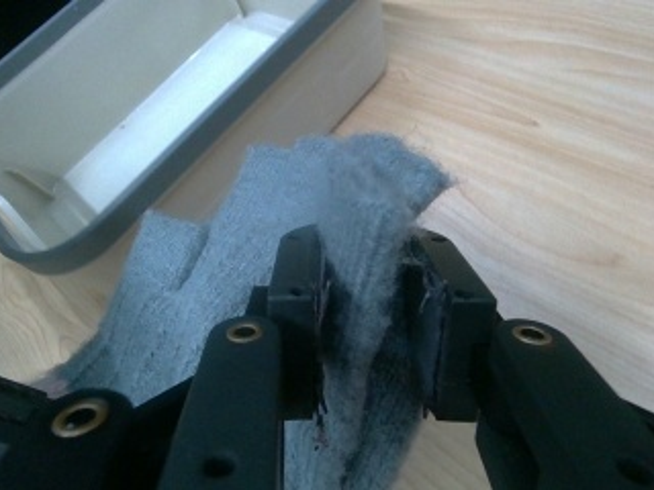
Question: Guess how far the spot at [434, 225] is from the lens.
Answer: about 250 millimetres

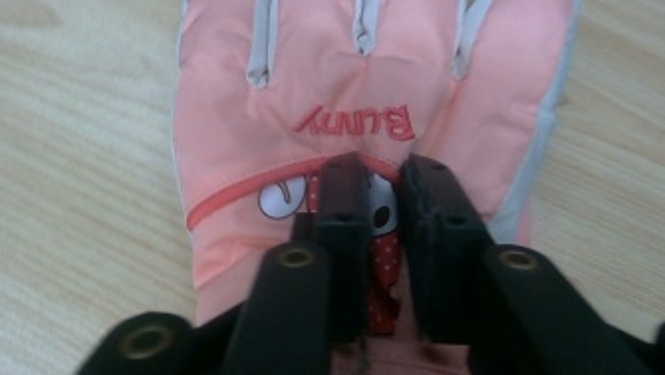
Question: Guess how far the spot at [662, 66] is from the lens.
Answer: about 165 millimetres

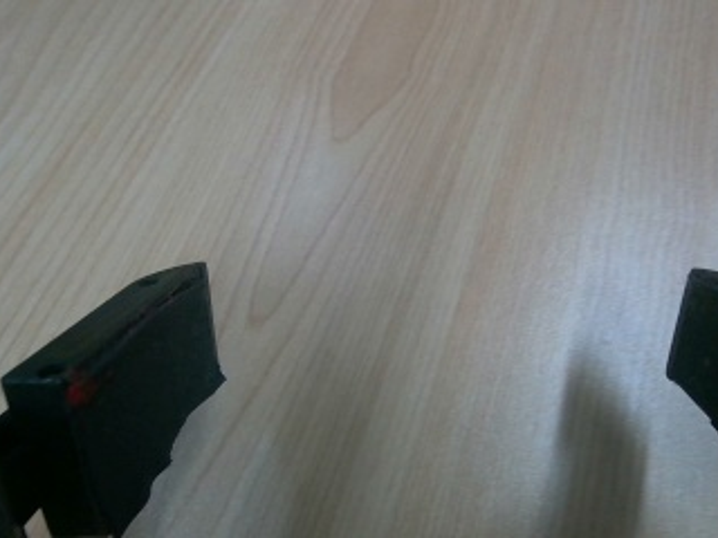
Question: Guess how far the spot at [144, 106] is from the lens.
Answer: about 161 millimetres

